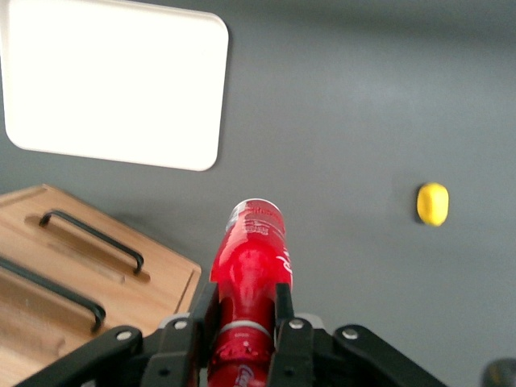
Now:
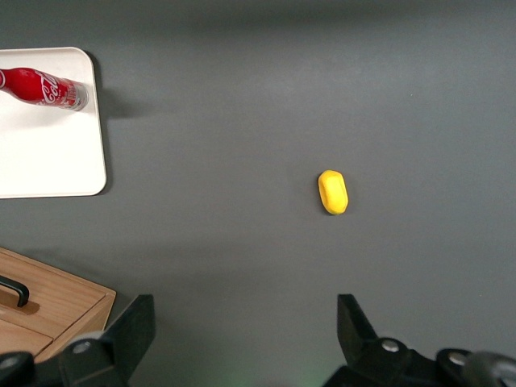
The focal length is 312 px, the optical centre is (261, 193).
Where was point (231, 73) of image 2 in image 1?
[364, 74]
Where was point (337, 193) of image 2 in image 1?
[441, 208]
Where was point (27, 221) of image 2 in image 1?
[123, 184]
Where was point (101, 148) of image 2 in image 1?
[217, 124]
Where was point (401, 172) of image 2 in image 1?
[492, 195]
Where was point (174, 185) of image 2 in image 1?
[282, 173]
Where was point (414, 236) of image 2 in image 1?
[487, 255]
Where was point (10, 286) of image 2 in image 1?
[130, 253]
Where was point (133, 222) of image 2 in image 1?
[233, 202]
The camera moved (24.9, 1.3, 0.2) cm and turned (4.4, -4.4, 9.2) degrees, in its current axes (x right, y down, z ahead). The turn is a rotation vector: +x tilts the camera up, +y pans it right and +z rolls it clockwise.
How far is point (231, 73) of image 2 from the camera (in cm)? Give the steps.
Same point in image 1: (364, 74)
Lens distortion: small
With the camera's turn undone = (364, 74) rotated by (-4.4, 4.4, -9.2) degrees = (369, 81)
Disparity in x = 369 - 231 = 138 px
Pixels from centre = 369 - 261 = 108 px
Depth = (focal length * move right - pixels from centre * move ahead) / disparity = (312 * 24.9 - 108 * 0.2) / 138 = (7768.8 - 21.6) / 138 = 7747.2 / 138 = 56.1 cm
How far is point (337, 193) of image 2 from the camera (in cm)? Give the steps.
Same point in image 1: (441, 208)
Lens distortion: small
With the camera's turn undone = (441, 208) rotated by (-4.4, 4.4, -9.2) degrees = (477, 201)
Disparity in x = 477 - 337 = 140 px
Pixels from centre = 477 - 261 = 216 px
Depth = (focal length * move right - pixels from centre * move ahead) / disparity = (312 * 24.9 - 216 * 0.2) / 140 = (7768.8 - 43.2) / 140 = 7725.6 / 140 = 55.2 cm
